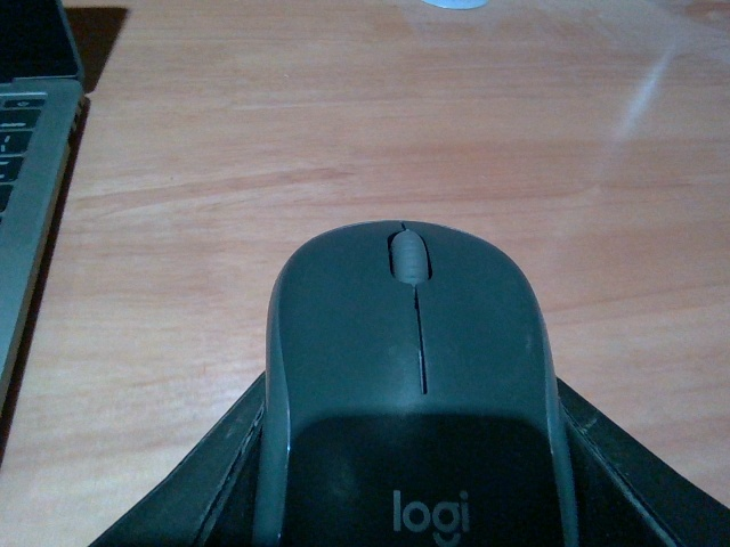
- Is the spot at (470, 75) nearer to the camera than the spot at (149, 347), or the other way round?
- The spot at (149, 347).
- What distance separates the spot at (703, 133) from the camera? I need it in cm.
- Approximately 28.0 cm.
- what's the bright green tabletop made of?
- the tabletop isn't bright green, it's a light brown wood-look surface.
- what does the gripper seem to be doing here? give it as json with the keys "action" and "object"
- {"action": "holding or grasping", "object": "computer mouse"}
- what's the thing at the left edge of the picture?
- part of an open laptop
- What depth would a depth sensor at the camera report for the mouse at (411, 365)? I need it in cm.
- Approximately 7.8 cm.
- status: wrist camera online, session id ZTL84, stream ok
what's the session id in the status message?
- the session id is ZTL84.
